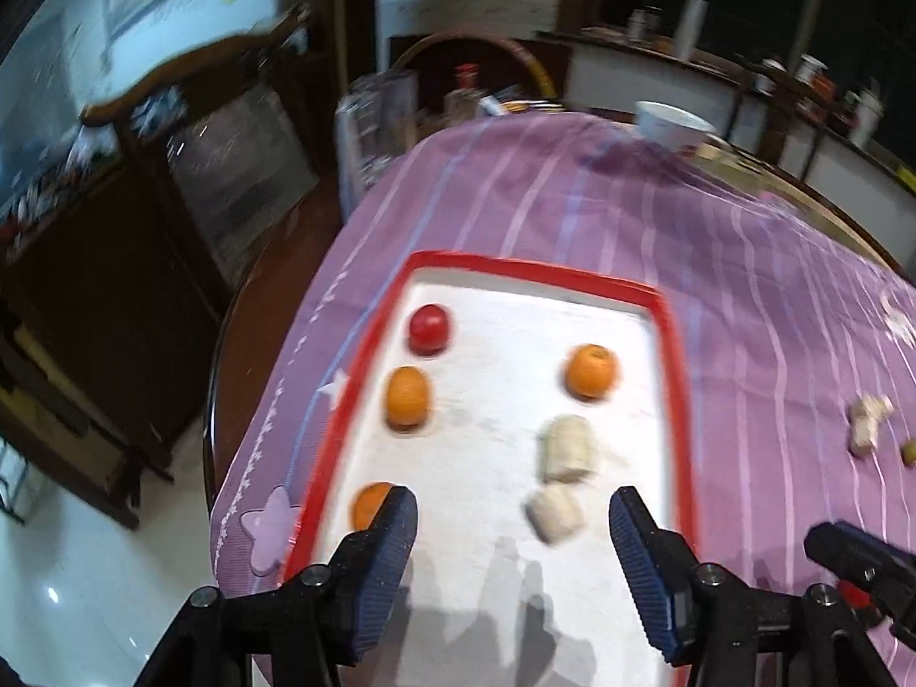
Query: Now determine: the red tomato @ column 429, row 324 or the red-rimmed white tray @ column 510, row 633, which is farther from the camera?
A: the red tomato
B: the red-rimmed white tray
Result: A
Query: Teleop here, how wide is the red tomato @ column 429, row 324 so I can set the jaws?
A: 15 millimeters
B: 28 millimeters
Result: B
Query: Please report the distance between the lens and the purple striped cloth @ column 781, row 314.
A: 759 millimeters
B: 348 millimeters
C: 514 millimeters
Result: B
